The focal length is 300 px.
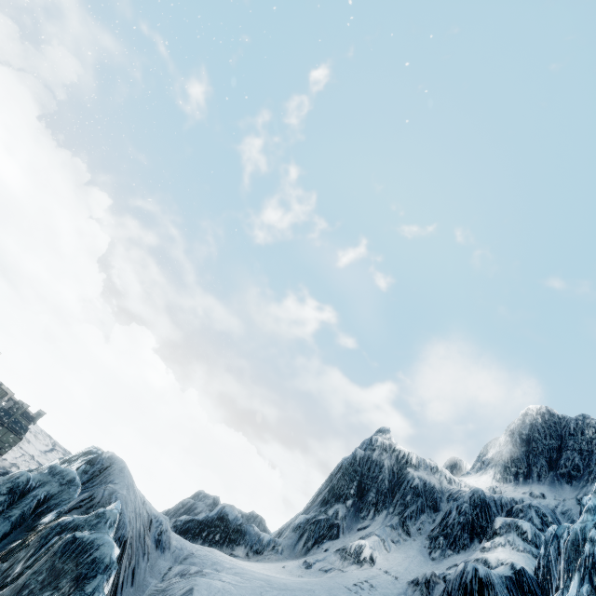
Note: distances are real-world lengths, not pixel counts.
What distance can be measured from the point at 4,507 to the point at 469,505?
67.3 ft

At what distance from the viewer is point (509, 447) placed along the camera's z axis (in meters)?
25.0

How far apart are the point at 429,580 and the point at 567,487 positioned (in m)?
15.8

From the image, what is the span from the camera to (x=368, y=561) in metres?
14.1

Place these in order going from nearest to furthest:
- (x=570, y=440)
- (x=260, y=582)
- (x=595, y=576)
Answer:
(x=595, y=576), (x=260, y=582), (x=570, y=440)

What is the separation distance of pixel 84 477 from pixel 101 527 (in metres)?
3.04

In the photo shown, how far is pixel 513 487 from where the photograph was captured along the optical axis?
21.0m

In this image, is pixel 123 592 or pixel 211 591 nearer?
pixel 123 592

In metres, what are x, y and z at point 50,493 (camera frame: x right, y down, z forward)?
(-5.39, 4.25, 6.50)

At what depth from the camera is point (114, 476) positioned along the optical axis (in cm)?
802

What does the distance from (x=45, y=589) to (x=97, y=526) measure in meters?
1.04

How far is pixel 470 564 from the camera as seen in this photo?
1034 cm

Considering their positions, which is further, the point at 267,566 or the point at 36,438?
the point at 36,438

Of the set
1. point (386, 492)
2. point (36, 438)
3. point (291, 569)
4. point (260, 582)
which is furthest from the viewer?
point (36, 438)

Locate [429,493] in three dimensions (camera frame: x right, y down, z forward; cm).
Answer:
(867, 1284, 1961)

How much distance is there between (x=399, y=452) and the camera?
2380 centimetres

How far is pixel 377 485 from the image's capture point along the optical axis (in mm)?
20453

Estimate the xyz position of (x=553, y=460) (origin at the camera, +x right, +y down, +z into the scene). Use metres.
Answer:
(19.50, 12.40, 22.73)

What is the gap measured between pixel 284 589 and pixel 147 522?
5.39m

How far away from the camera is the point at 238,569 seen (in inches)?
430

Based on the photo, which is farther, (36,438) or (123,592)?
(36,438)

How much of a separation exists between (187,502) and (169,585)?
36538 mm

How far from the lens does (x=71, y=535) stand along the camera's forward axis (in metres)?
4.96
